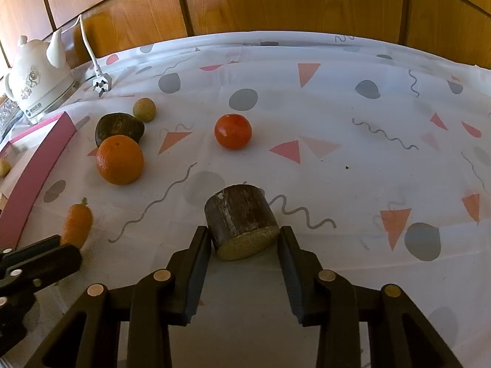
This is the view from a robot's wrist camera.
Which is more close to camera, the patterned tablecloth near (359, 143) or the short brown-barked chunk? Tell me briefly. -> The short brown-barked chunk is the nearer one.
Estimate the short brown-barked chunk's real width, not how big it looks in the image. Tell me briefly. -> That'd be about 0.03 meters.
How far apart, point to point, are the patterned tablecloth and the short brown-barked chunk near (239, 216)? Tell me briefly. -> Roughly 0.13 meters in a straight line.
